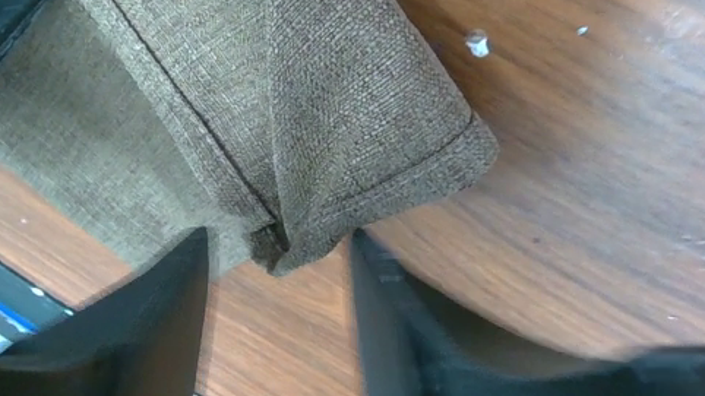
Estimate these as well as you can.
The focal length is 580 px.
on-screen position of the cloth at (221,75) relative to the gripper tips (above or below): above
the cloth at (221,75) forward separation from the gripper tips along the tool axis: 2.8 centimetres
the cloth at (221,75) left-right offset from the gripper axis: left by 1.4 centimetres
